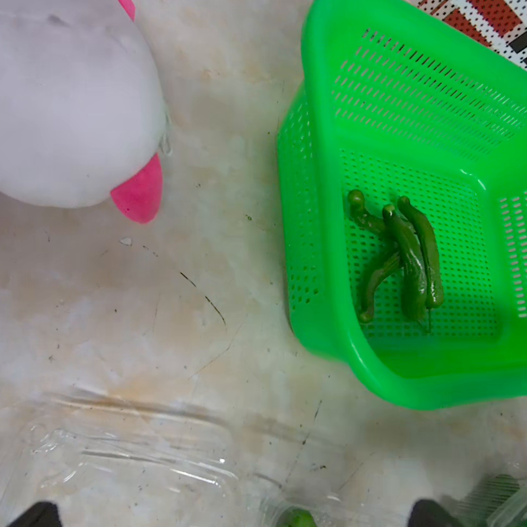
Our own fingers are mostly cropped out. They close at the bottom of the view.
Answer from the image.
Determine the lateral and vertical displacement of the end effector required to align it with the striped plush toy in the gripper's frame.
Left by 3.6 in / up by 4.0 in
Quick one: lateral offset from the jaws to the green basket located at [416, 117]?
Right by 6.9 in
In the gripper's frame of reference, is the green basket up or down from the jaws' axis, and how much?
Up by 3.4 in
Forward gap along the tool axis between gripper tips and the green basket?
About 12.9 in
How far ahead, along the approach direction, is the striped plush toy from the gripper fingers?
About 4.8 in
